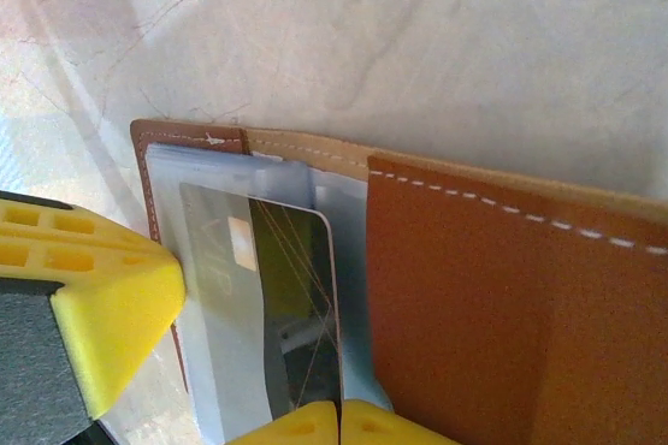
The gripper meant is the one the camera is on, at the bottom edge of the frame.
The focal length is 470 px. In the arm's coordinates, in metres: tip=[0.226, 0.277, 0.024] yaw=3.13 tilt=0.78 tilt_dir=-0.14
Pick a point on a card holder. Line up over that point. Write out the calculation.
Card holder: at (547, 313)
Spot straight below the gripper: (368, 405)
Offset right in the image ≈ 0.034 m
Offset up in the image ≈ 0.036 m
Image right, in the arm's axes = (cos(yaw), sin(yaw)) = (cos(3.13), sin(3.13)) = (-1.000, 0.012)
Image up, in the arm's axes = (-sin(yaw), cos(yaw)) = (-0.012, -1.000)
Move = offset right * image right + offset up * image up = 0.034 * (-1.000, 0.012) + 0.036 * (-0.012, -1.000) = (-0.034, -0.036) m
Goal = tip + move = (0.226, 0.277) + (-0.034, -0.036) = (0.192, 0.241) m
Distance to move = sqrt((-0.034)^2 + (-0.036)^2) = 0.050 m
Lined up before moving (within 0.02 m)? 0.050 >= 0.02, so no
